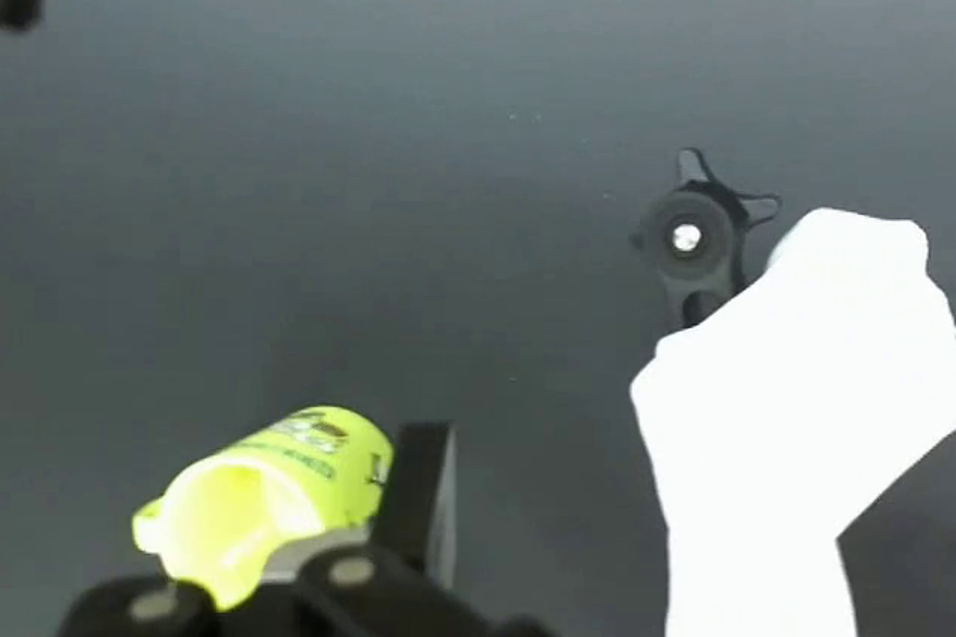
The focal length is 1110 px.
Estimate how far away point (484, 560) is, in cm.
59.5
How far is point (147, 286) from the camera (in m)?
0.61
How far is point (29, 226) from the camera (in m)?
0.62
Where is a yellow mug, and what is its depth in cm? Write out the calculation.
Pixel: (283, 487)
Edge pixels: (164, 566), (379, 430)
Span in pixels = sqrt((379 - 164)^2 + (566 - 430)^2) = 254 px
Actual span ≈ 12.4 cm
Distance = focal length * actual span / span in pixels = 1110 * 12.4 / 254 = 54.2 cm
